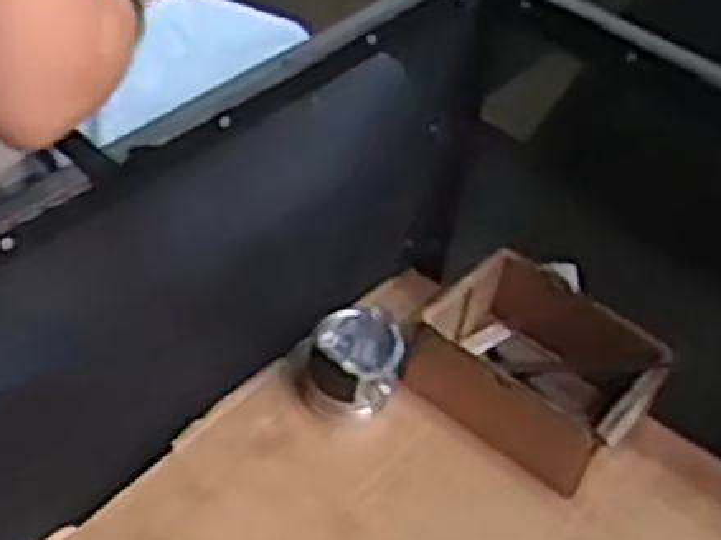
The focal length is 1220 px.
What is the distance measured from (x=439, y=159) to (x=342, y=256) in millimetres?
135

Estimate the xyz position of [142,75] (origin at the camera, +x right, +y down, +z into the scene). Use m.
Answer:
(-0.166, -0.149, 0.916)

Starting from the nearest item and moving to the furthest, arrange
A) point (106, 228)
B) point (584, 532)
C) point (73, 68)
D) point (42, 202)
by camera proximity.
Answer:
1. point (73, 68)
2. point (42, 202)
3. point (106, 228)
4. point (584, 532)

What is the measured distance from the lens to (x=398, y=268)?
1.277 meters

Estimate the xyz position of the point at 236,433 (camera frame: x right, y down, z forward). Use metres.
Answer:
(-0.112, 0.148, 1.100)

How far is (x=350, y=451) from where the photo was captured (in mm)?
1117

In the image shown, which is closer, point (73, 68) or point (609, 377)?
point (73, 68)

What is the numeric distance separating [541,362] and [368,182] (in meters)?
0.240

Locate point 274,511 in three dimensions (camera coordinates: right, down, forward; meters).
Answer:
(-0.075, 0.208, 1.055)

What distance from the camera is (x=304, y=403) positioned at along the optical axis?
1.139 m

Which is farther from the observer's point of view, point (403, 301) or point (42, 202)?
point (403, 301)

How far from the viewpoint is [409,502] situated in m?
1.104

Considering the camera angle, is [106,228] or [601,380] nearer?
[106,228]

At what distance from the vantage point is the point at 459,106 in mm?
1172

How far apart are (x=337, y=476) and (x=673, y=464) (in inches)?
12.32

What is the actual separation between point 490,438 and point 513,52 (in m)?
0.677

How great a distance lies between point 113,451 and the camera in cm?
105.0

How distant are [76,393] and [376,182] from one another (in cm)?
36.3

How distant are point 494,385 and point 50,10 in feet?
1.864

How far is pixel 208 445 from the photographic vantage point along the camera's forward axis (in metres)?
1.088

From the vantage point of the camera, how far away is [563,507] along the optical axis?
42.98 inches

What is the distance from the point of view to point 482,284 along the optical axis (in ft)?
3.831

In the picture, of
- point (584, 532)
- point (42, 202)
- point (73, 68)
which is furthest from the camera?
point (584, 532)
